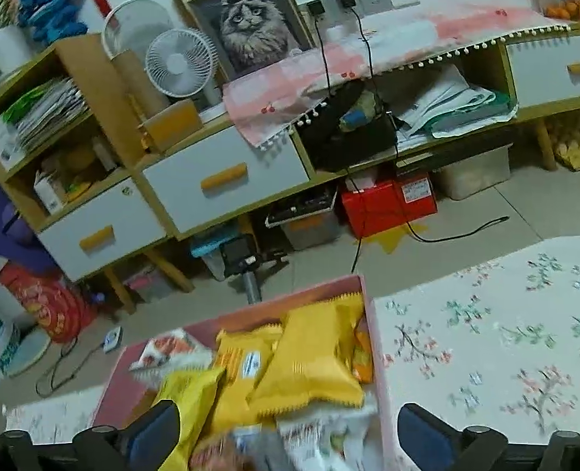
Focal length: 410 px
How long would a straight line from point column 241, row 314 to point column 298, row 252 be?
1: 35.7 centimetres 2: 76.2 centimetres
2
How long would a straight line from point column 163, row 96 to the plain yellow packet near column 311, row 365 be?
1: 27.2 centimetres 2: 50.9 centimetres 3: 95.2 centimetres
3
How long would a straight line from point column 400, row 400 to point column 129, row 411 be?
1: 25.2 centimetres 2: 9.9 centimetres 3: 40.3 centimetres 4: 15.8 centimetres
1
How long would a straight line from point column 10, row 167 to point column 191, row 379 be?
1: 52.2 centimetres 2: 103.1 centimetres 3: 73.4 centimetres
2
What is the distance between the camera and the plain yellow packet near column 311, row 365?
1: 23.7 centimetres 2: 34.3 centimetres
1
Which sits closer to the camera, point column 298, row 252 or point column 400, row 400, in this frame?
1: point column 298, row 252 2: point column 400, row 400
2
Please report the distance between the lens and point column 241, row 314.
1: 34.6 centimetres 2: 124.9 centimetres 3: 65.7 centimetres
1
